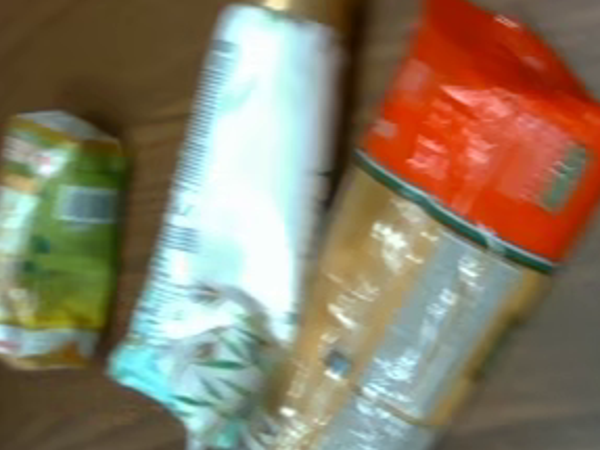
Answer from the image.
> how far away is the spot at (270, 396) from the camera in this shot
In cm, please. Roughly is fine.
29 cm
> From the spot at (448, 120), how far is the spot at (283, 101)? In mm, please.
64 mm
